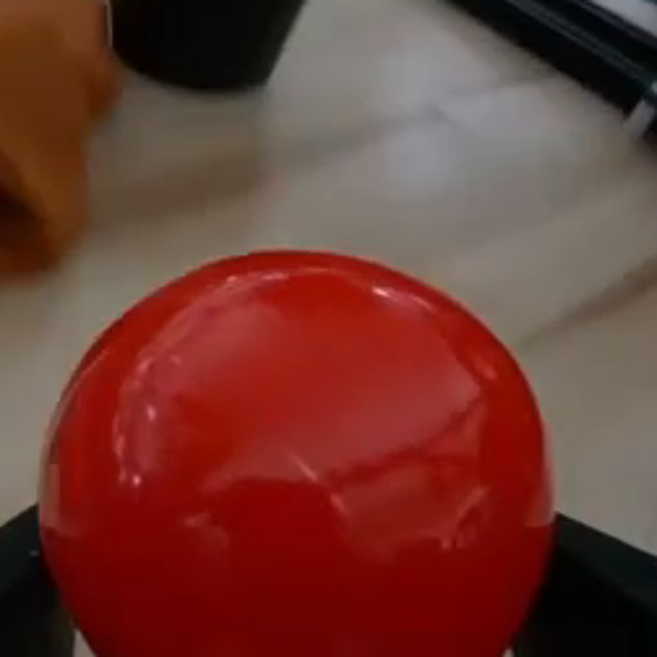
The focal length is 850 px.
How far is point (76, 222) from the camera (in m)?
0.290
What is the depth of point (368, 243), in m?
0.339
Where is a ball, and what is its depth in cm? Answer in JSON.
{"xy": [290, 501], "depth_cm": 6.9}
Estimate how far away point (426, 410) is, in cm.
7.2
